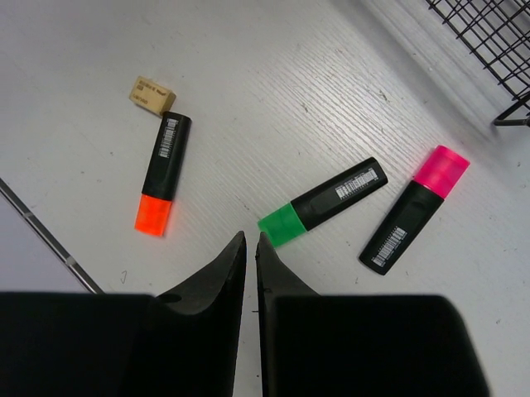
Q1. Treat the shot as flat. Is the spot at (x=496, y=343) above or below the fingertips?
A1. Below.

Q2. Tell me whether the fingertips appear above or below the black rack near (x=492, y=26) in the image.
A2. Below.

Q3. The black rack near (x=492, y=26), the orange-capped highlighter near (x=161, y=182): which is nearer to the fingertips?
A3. The orange-capped highlighter.

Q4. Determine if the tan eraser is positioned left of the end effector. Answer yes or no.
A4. Yes.

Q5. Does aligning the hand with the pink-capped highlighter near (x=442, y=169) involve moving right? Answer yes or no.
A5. Yes.

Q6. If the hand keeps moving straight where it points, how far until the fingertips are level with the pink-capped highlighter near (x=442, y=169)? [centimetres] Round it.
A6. 9 cm.

